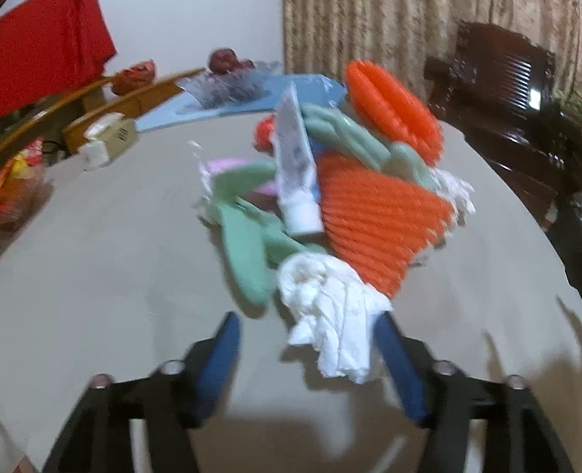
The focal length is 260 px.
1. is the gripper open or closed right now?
The gripper is open, with a gap between its two black fingers.
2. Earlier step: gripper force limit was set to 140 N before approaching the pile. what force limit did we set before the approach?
The gripper force limit was set to 140 N.
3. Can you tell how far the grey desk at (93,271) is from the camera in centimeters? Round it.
20 centimeters
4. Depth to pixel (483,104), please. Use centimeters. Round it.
119 centimeters
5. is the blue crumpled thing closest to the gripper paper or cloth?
The crumpled thing closest to the gripper is white, not blue, and I can't tell for sure whether it's paper or cloth.
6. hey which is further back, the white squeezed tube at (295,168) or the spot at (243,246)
the white squeezed tube
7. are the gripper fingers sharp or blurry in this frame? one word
Blurry
